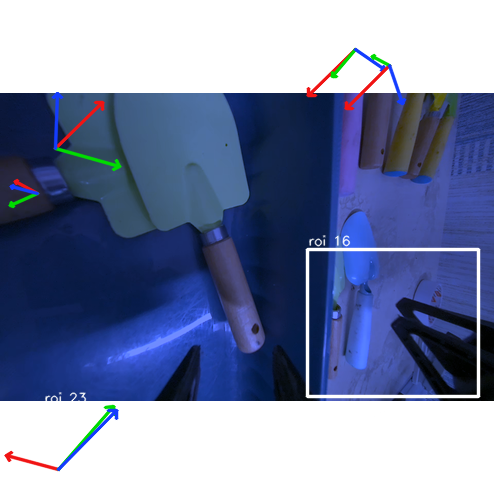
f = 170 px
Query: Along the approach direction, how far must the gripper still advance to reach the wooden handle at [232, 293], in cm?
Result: 3.2 centimetres.
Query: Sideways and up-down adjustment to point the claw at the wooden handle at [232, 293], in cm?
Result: Left by 0.5 centimetres and up by 0.2 centimetres.
